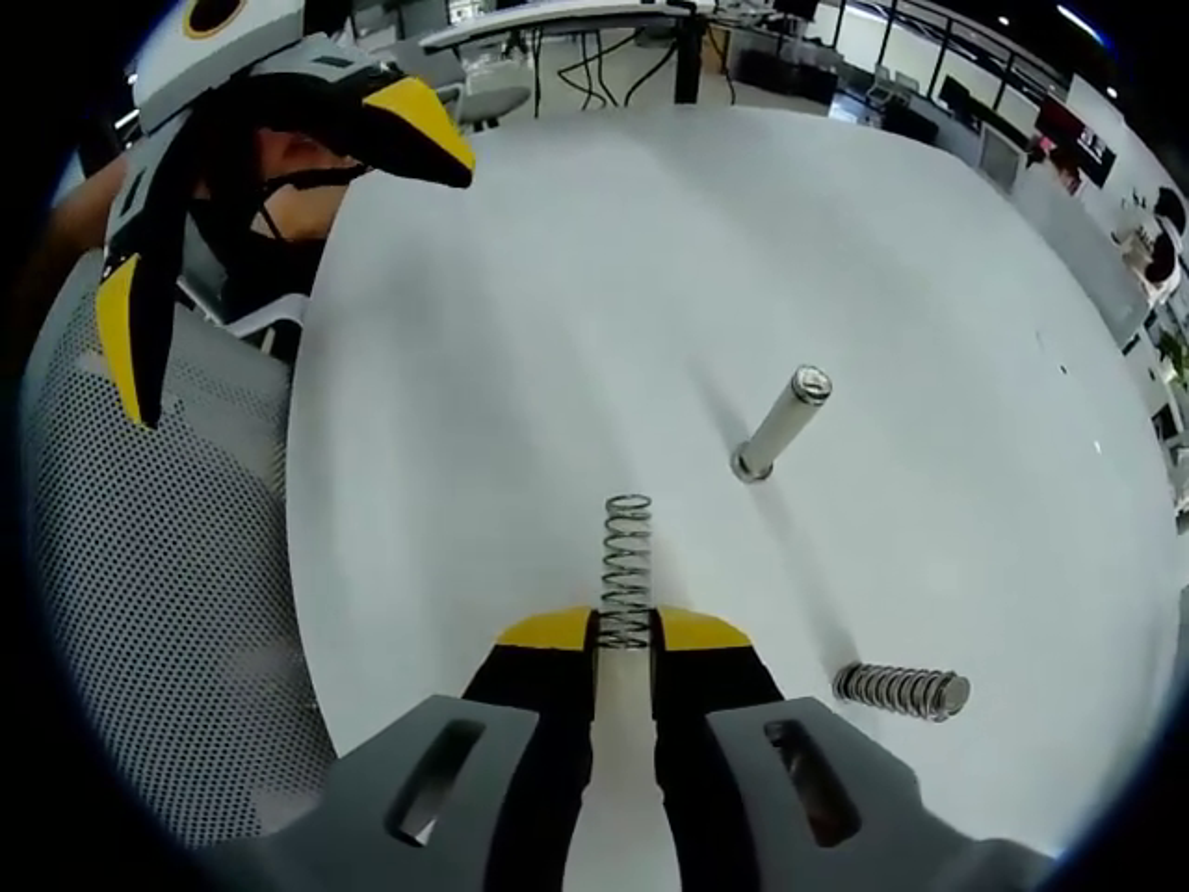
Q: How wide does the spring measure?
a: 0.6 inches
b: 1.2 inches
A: a: 0.6 inches
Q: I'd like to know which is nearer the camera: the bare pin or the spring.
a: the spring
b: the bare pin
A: b: the bare pin
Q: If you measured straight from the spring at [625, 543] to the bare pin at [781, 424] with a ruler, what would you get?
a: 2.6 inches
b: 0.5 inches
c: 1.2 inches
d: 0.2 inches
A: a: 2.6 inches
